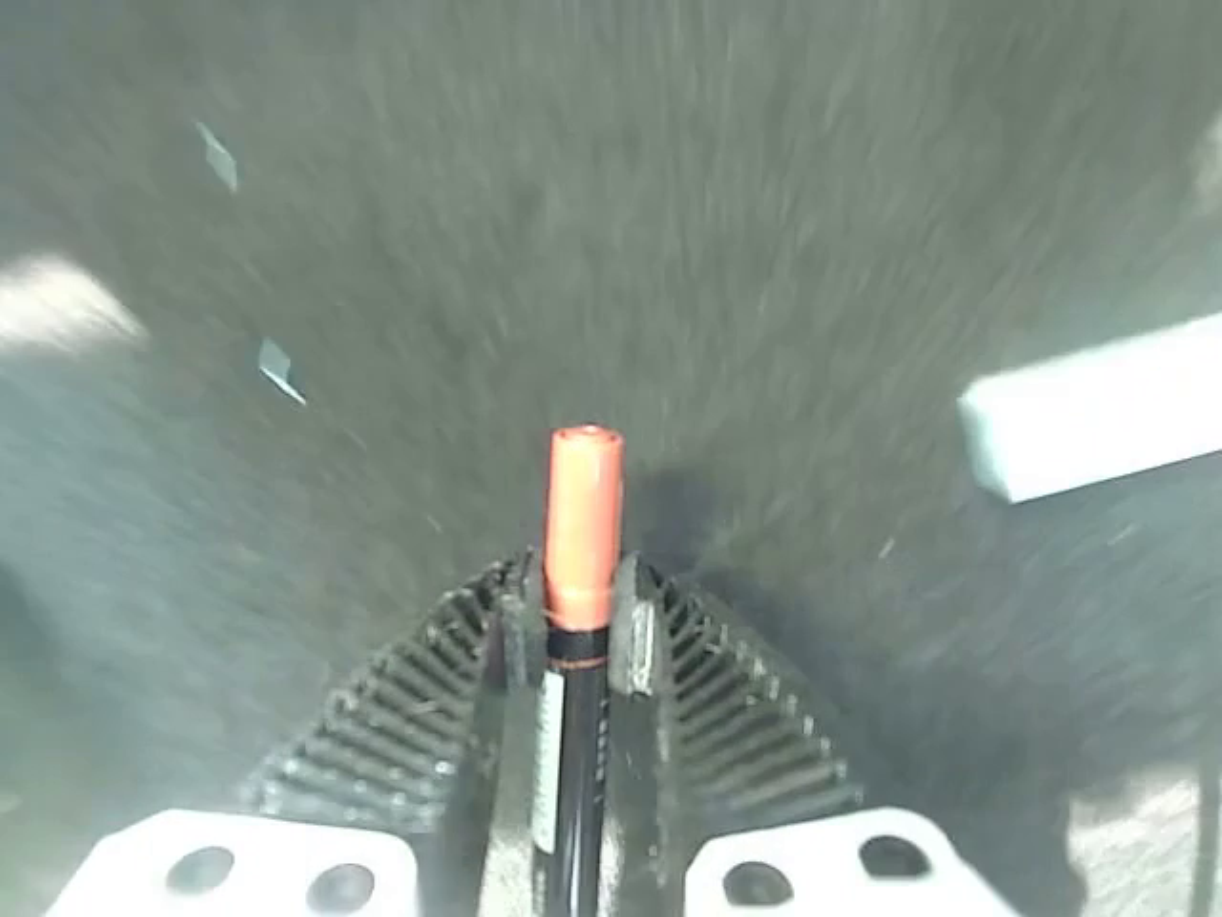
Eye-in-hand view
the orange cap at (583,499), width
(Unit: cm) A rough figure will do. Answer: 1
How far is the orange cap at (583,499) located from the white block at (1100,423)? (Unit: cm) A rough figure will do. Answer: 10
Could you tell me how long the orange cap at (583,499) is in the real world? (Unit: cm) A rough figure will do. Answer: 3
